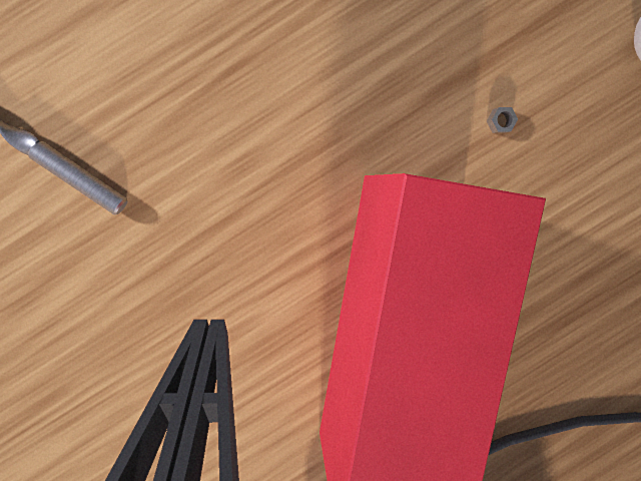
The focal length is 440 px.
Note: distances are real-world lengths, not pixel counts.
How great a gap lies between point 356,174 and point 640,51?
162 millimetres

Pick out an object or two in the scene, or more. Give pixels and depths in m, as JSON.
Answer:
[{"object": "nut", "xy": [509, 119], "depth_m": 0.242}, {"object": "block", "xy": [426, 329], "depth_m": 0.173}]

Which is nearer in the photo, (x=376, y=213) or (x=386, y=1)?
(x=376, y=213)

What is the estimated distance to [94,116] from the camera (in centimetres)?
22.6

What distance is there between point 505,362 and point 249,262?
0.136 metres

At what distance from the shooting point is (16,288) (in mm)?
233

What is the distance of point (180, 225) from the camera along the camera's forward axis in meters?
0.237

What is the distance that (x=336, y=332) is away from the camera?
253mm

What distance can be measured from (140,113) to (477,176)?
0.184 m

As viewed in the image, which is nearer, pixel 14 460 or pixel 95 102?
pixel 95 102

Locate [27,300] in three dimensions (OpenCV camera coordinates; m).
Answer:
(-0.155, 0.032, 0.235)

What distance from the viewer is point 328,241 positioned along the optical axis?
246 millimetres

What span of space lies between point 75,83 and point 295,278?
0.150 meters

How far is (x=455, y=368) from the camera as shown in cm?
17.6

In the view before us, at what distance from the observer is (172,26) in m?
0.223

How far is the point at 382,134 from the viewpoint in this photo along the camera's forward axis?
24.1cm

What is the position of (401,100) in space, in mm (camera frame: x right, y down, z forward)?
(44, -75, 239)

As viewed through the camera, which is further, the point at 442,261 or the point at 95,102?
the point at 95,102
